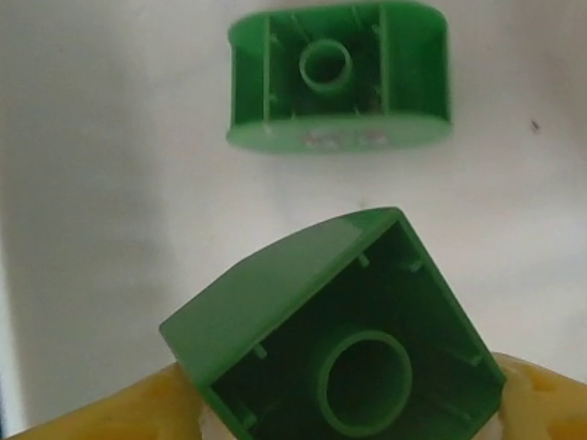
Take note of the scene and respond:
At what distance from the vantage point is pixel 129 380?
171 mm

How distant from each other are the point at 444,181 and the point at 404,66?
4.5 cm

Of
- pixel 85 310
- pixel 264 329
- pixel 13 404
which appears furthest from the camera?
pixel 85 310

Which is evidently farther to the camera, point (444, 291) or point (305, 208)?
point (305, 208)

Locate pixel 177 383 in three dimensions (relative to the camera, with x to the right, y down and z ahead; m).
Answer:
(-0.016, 0.023, 0.084)

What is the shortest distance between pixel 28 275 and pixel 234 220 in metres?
0.067

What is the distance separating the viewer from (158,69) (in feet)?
0.669

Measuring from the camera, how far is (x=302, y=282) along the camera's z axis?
7.2 centimetres

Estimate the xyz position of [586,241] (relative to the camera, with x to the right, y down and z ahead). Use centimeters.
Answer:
(8.5, 0.6, 16.3)

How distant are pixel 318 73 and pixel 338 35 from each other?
11 millimetres

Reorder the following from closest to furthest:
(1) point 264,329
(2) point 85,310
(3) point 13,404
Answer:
(1) point 264,329, (3) point 13,404, (2) point 85,310

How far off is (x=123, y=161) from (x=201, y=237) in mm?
36

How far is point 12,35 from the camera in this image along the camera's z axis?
0.522ft

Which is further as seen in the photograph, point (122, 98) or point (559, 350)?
point (122, 98)

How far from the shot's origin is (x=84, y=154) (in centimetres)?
17.7

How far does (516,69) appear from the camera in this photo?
171mm

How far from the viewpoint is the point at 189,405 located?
7.8cm

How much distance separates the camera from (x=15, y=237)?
5.70 inches

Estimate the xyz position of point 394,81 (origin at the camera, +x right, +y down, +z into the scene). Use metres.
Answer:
(0.026, -0.035, 0.143)

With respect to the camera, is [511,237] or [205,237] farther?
[205,237]

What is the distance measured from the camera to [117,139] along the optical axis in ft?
0.636

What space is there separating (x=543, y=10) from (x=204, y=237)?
12.8 centimetres

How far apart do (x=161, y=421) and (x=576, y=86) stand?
14.5cm
